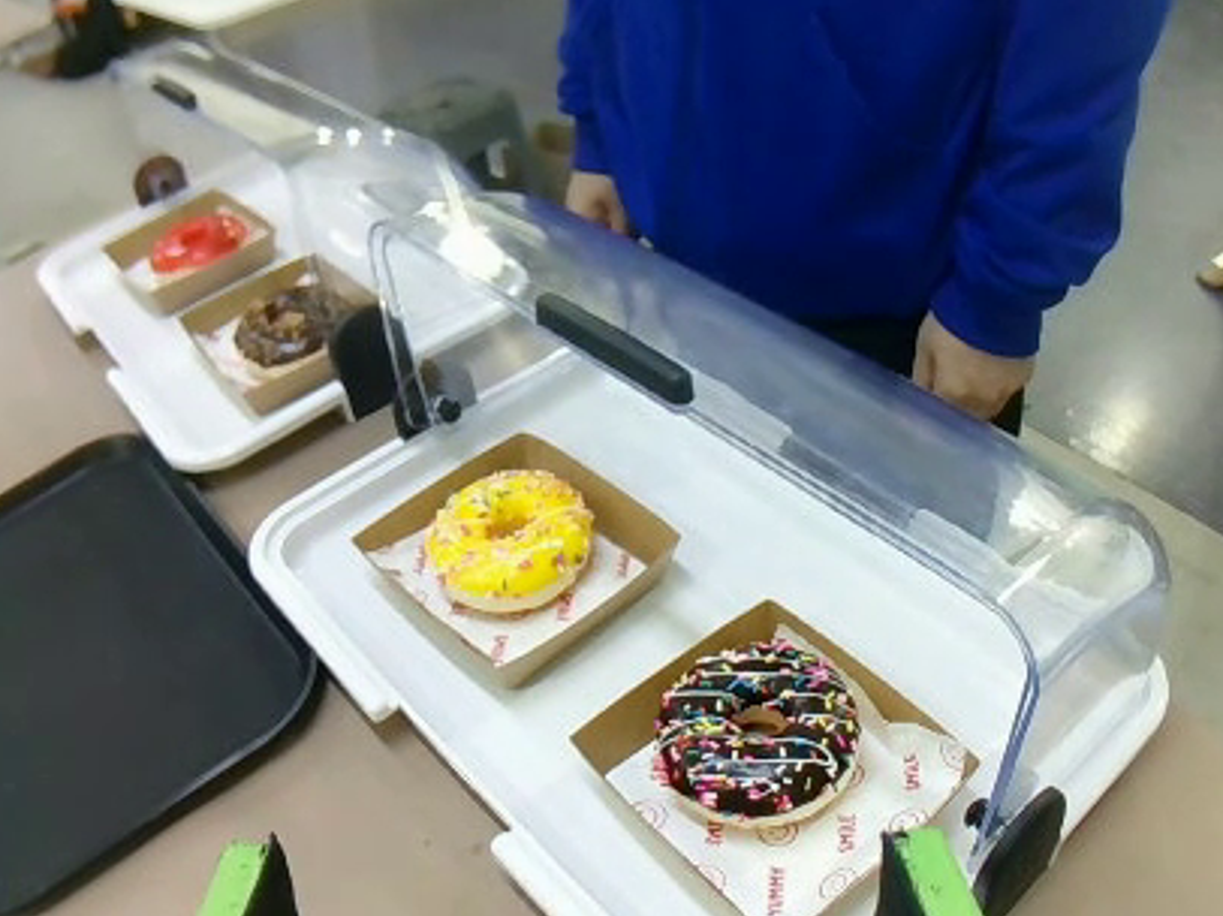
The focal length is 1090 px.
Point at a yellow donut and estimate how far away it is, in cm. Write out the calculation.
Location: (510, 540)
Opposite edges: (429, 540), (588, 540)
Span in the image = 588 − 429 = 159 px
Actual span ≈ 9.1 cm
Distance from the camera = focal length × actual span / span in the image = 1090 × 9.1 / 159 = 62.4 cm
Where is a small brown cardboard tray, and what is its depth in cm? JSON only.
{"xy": [625, 522], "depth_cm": 60.2}
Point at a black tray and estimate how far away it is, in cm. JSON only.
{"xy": [82, 658], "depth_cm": 59.7}
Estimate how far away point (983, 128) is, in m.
0.671
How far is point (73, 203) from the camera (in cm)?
298.2
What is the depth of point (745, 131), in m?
0.707
